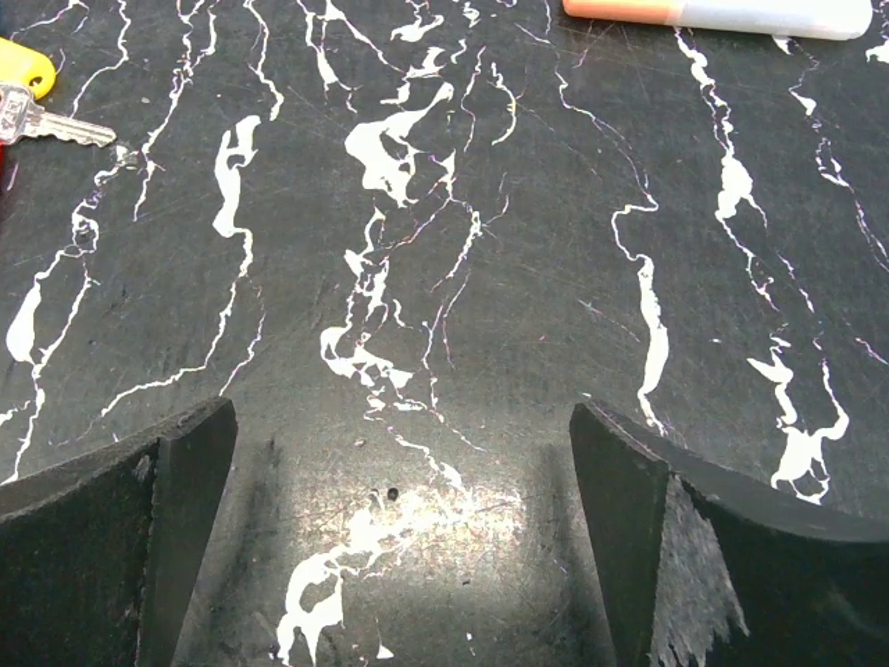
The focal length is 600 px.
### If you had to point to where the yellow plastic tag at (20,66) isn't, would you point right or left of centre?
Right

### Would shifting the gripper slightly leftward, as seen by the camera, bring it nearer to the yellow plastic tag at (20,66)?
Yes

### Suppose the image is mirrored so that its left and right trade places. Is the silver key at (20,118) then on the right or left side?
Right

